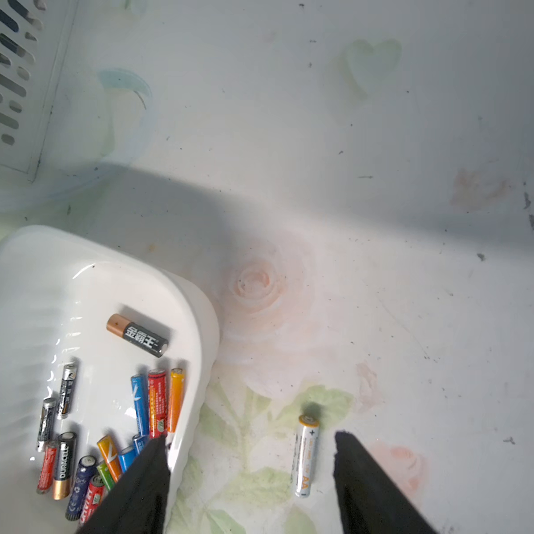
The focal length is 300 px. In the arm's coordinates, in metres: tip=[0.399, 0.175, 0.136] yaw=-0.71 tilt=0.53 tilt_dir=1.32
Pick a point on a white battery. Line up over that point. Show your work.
White battery: pixel (309, 425)
Spot straight below the gripper: (287, 351)
Gap right in the image: about 0.016 m
Gap up in the image: about -0.043 m
Image right, in the arm's axes = (cos(yaw), sin(yaw)) = (cos(-0.71), sin(-0.71)) = (0.758, -0.652)
Image up, in the arm's axes = (-sin(yaw), cos(yaw)) = (0.652, 0.758)
Move = gap right * image right + gap up * image up = 0.016 * (0.758, -0.652) + (-0.043) * (0.652, 0.758) = (-0.016, -0.043) m
Target = tip + move = (0.399, 0.175) + (-0.016, -0.043) = (0.383, 0.132) m
Distance to move = sqrt((-0.016)^2 + (-0.043)^2) = 0.046 m
Already lined up (within 0.02 m)? 0.046 >= 0.02, so no
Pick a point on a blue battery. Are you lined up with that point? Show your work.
Blue battery: pixel (139, 381)
Spot straight below the gripper: (287, 351)
Gap right in the image: about -0.116 m
Gap up in the image: about -0.028 m
Image right, in the arm's axes = (cos(yaw), sin(yaw)) = (cos(-0.71), sin(-0.71)) = (0.758, -0.652)
Image up, in the arm's axes = (-sin(yaw), cos(yaw)) = (0.652, 0.758)
Move = gap right * image right + gap up * image up = -0.116 * (0.758, -0.652) + (-0.028) * (0.652, 0.758) = (-0.106, 0.054) m
Target = tip + move = (0.399, 0.175) + (-0.106, 0.054) = (0.293, 0.229) m
Distance to move = sqrt((-0.106)^2 + 0.054^2) = 0.119 m
Lined up (within 0.02 m)? 0.119 >= 0.02, so no
